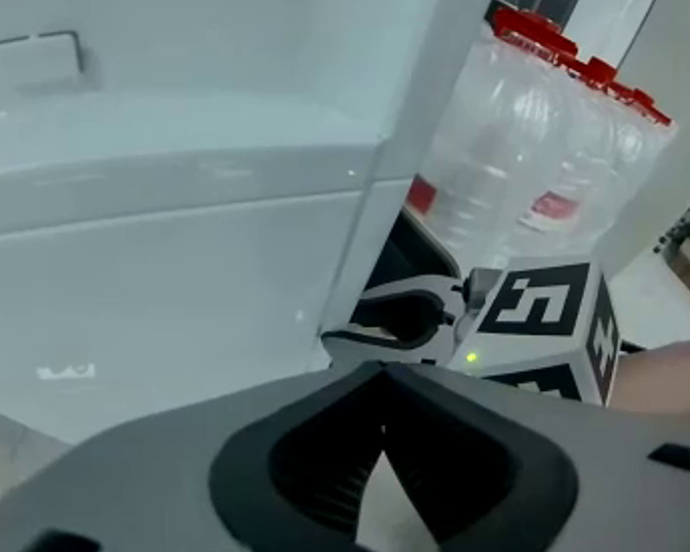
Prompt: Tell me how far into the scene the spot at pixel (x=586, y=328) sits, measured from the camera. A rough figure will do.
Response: approximately 0.10 m

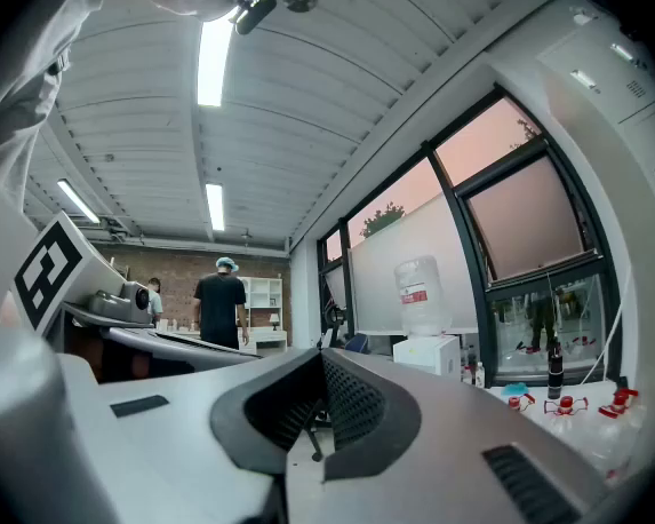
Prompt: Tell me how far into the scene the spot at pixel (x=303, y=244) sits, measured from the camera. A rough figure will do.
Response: approximately 3.70 m

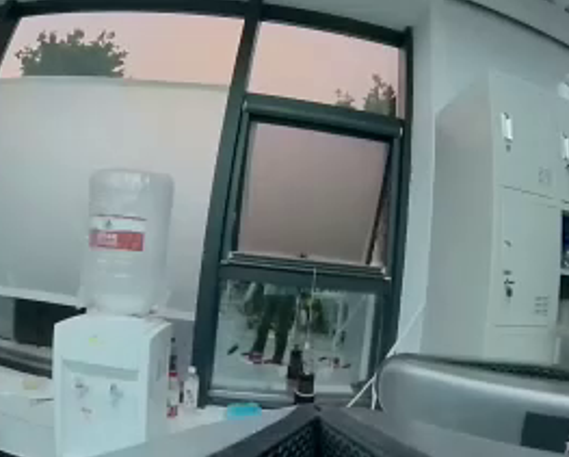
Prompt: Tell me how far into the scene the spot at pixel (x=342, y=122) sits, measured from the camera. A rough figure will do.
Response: approximately 1.68 m

